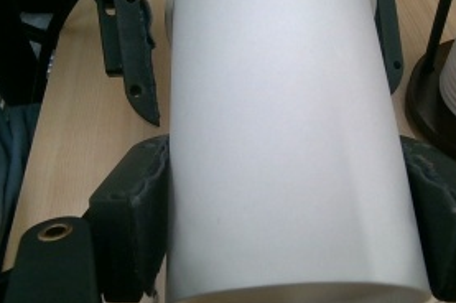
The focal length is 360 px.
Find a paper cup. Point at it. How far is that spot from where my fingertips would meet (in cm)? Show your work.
Where the fingertips would meet: pixel (277, 162), depth ≈ 11.2 cm
Paper cup: pixel (295, 252), depth ≈ 5.9 cm
Forward = object depth - fingertip depth = 5.9 - 11.2 = -5.3 cm
Right of the fingertips ≈ -0.1 cm
Down from the fingertips ≈ 1.2 cm
Total distance = √(forward² + right² + down²) = √((-5.3)² + (-0.1)² + 1.2²) = 5.4 cm
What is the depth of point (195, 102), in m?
0.078
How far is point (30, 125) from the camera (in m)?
0.305
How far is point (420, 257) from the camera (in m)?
0.070
